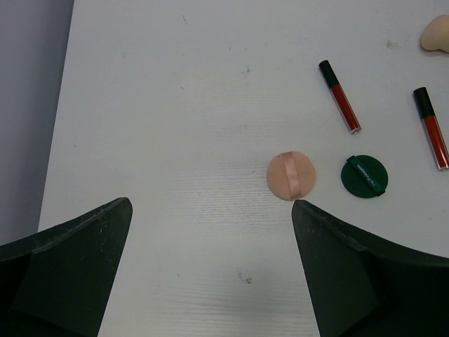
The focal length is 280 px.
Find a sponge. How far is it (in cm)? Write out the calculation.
Location: (436, 34)
Edge pixels: (434, 19), (434, 50)
Apparent size = 50 - 19 = 31 px
True size ≈ 3.6 cm
Depth = focal length · true size / apparent size = 280 · 3.6 / 31 = 32.5 cm
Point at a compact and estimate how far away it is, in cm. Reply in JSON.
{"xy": [291, 175], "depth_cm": 32.6}
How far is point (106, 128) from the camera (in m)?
0.39
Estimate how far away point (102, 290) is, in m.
0.12
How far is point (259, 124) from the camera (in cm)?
35.7
